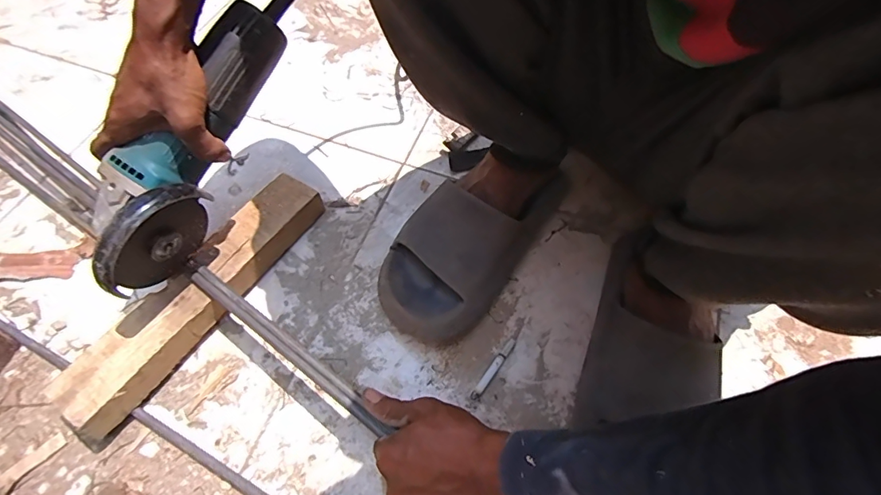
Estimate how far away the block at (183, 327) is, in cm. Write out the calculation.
Endpoints: (306, 184), (66, 423)
Physical size ≈ 34.7 cm
Size in pixels = √((306 − 66)² + (423 − 184)²) = 339 px
Focal length ≈ 450 px
Distance = focal length × physical size ÷ size in pixels = 450 × 34.7 ÷ 339 = 46.1 cm
